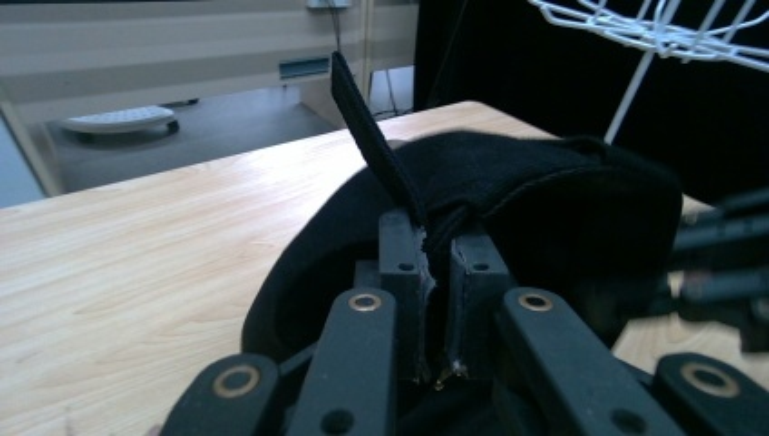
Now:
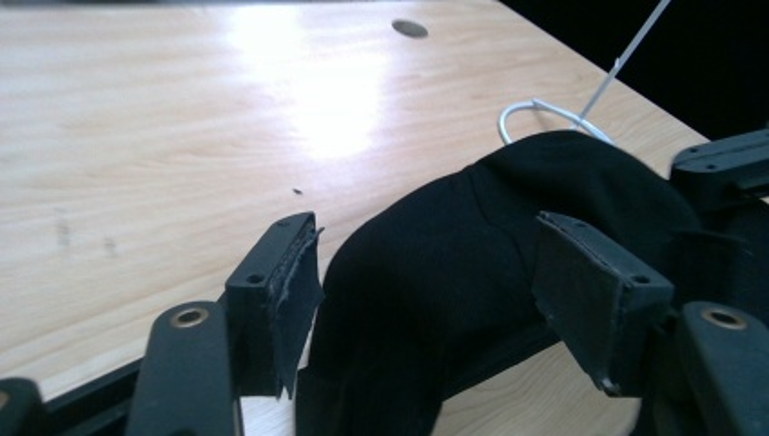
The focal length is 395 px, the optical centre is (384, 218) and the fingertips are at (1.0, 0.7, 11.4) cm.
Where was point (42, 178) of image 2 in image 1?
[53, 374]
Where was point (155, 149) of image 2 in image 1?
[161, 322]
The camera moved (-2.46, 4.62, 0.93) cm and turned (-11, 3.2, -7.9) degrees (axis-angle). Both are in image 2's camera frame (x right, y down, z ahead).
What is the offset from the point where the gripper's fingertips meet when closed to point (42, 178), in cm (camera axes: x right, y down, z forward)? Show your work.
Match in image 1: (53, 374)
Lens distortion: small
Corrected for the turn = (53, 374) rotated by (11, -3.2, 7.9) degrees = (17, 250)
Parallax in y = 250 - 178 = 72 px
Pixels from centre = 250 - 218 = 32 px
Depth = (focal length * move down - pixels from centre * move ahead) / parallax = (395 * 4.62 - 32 * 0.93) / 72 = (1824.9 - 29.76) / 72 = 1795.14 / 72 = 24.9 cm
Right of the camera: about -21.8 cm
Down from the camera: about -2.5 cm
Offset = (right, down, depth) - fingertips = (-21.8, -2.5, 24.9) - (1.0, 0.7, 11.4) = (-22.8, -3.2, 13.5) cm
Between the fingers? no
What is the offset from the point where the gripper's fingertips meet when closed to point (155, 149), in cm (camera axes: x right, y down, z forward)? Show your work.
Match in image 1: (161, 322)
Lens distortion: small
Corrected for the turn = (161, 322) rotated by (11, -3.2, 7.9) degrees = (130, 213)
Parallax in y = 213 - 149 = 64 px
Pixels from centre = 213 - 218 = -5 px
Depth = (focal length * move down - pixels from centre * move ahead) / parallax = (395 * 4.62 - (-5) * 0.93) / 64 = (1824.9 - (-4.65)) / 64 = 1829.55 / 64 = 28.6 cm
Right of the camera: about -16.8 cm
Down from the camera: about -5.0 cm
Offset = (right, down, depth) - fingertips = (-16.8, -5.0, 28.6) - (1.0, 0.7, 11.4) = (-17.8, -5.7, 17.2) cm
Between the fingers? no
